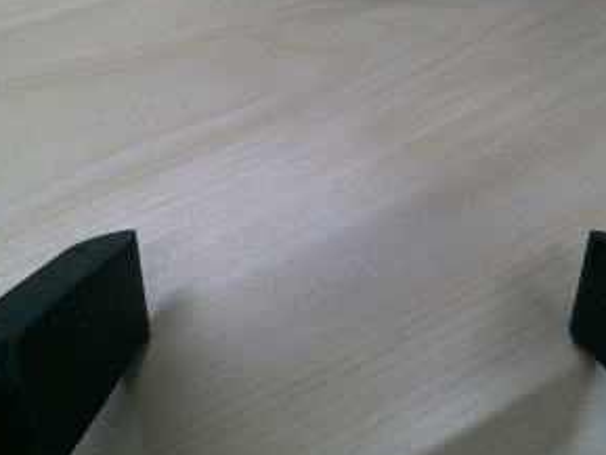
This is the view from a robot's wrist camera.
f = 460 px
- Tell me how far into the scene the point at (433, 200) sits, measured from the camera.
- Along the camera's viewing axis, the point at (433, 200) is 14.7 centimeters out.
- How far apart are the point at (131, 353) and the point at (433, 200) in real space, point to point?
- The point at (131, 353) and the point at (433, 200) sit about 10.0 centimeters from each other.
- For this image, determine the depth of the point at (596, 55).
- The point at (596, 55) has a depth from the camera of 17.6 centimeters.
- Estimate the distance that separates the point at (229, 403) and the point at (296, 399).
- The real-world distance between the point at (229, 403) and the point at (296, 399) is approximately 1.8 centimeters.
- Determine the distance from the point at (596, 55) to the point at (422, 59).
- The distance separating the point at (596, 55) and the point at (422, 59) is roughly 7.0 centimeters.
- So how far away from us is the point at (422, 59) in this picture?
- The distance from the camera to the point at (422, 59) is 17.6 centimeters.
